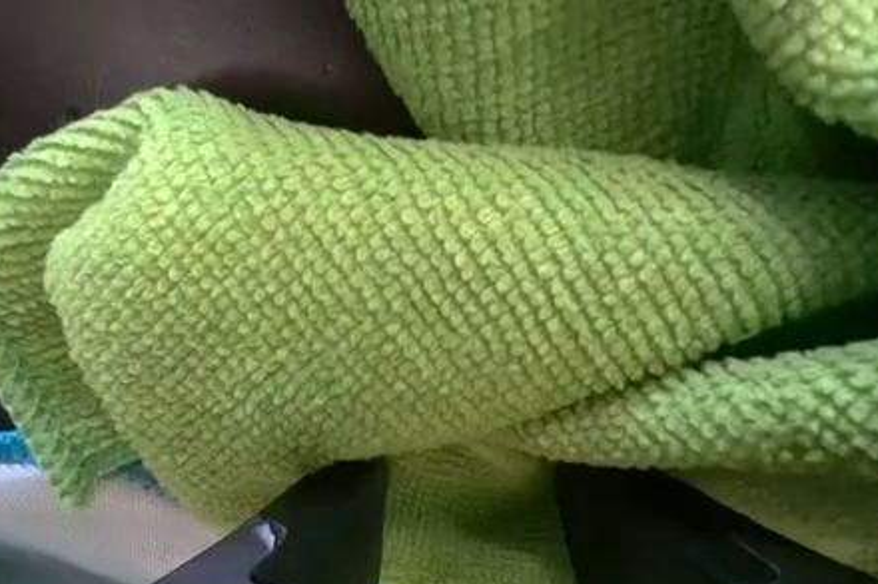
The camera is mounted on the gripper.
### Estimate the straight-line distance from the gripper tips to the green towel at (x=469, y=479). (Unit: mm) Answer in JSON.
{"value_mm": 13}

